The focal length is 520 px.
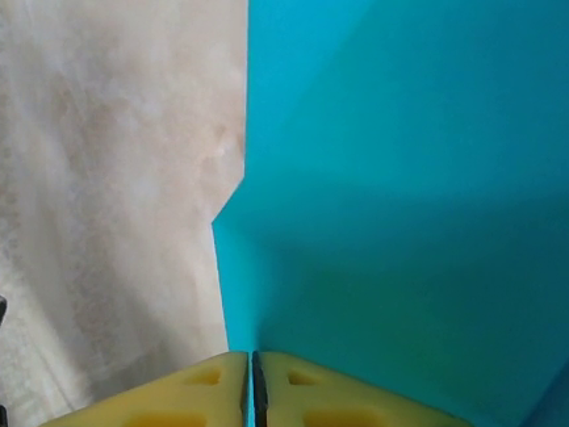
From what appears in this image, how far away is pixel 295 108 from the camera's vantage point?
8.1 cm

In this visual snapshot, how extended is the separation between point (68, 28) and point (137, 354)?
97mm

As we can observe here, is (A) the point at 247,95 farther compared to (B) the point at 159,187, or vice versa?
(B) the point at 159,187

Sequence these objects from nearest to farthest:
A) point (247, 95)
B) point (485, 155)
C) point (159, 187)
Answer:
point (485, 155), point (247, 95), point (159, 187)

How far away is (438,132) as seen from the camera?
0.063m

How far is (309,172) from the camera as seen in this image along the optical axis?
0.081 metres

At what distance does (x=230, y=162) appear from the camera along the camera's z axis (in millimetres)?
99

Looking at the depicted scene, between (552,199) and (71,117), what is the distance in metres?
0.139

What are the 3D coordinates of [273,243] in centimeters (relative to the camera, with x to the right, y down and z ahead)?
(-0.2, 0.5, 9.1)

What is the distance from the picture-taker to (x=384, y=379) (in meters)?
0.077

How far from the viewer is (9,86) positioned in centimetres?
19.5

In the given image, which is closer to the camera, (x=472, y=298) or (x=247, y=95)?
(x=472, y=298)

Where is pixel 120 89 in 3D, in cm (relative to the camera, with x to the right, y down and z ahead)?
(-4.1, -3.1, 12.7)

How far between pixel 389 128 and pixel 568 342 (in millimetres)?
32

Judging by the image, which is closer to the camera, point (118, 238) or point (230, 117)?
point (230, 117)

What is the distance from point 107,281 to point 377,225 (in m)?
0.111

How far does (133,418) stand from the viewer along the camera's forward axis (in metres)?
0.068

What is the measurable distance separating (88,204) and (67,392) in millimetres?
105

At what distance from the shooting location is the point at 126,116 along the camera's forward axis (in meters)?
0.126

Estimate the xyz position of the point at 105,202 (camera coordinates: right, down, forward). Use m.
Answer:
(-0.052, -0.003, 0.147)

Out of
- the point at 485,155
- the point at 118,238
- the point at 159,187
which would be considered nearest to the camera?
the point at 485,155

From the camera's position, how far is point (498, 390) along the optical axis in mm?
65
